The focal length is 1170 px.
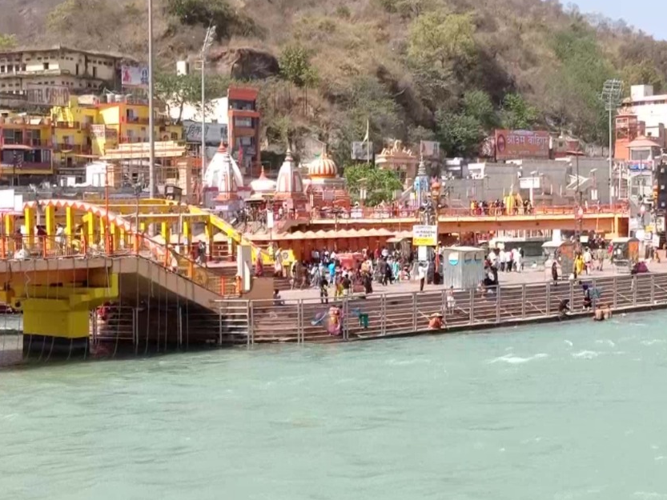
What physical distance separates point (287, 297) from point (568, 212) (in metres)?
24.9

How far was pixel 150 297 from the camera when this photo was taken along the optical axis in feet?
127

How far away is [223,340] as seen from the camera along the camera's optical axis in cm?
3780

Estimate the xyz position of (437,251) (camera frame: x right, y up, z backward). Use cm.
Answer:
(428, -7, -4799)

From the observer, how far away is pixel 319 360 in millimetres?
34210

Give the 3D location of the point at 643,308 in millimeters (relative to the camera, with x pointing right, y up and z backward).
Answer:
(12090, -2281, -45419)

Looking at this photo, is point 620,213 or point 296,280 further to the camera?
point 620,213

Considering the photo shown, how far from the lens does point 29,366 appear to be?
34.9 m

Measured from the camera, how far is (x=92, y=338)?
3963 centimetres

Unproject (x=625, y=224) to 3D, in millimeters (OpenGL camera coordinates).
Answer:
(15980, 1401, -63654)

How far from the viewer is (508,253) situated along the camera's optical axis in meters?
55.6

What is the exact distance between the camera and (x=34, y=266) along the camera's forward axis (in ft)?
113

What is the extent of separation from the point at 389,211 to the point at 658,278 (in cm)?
1720

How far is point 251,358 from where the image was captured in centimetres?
3472

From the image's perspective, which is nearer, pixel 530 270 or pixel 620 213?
pixel 530 270

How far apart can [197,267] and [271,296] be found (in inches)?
120

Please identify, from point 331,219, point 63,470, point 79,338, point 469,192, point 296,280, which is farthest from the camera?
point 469,192

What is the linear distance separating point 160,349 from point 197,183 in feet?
113

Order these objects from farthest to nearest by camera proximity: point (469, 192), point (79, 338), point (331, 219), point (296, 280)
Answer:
point (469, 192), point (331, 219), point (296, 280), point (79, 338)

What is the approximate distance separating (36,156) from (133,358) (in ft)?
136

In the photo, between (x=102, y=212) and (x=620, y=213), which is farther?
(x=620, y=213)

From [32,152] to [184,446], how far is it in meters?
53.5

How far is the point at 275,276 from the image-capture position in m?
46.0
